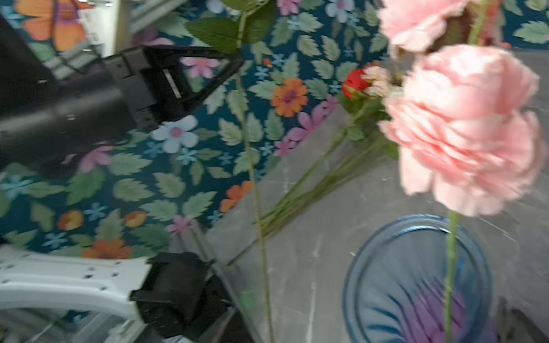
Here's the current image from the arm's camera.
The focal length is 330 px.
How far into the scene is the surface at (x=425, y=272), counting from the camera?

0.243 meters.

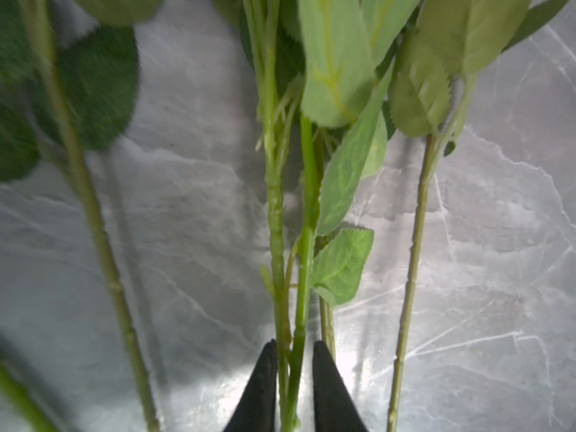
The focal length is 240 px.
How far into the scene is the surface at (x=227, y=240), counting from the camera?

0.111 meters.

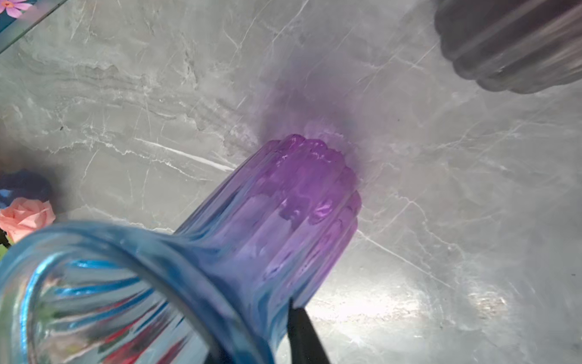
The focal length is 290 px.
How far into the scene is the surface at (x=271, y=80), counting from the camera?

0.266 meters.

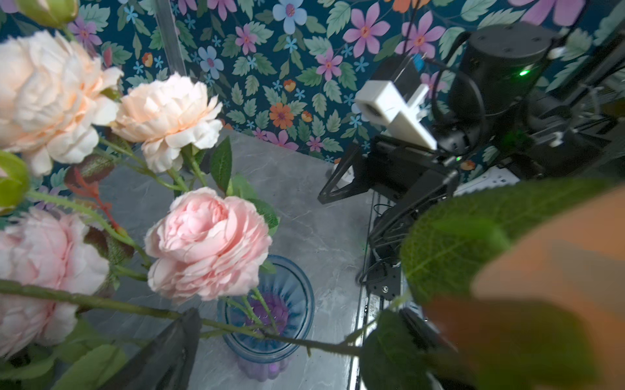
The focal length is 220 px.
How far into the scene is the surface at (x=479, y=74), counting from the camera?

0.196 meters.

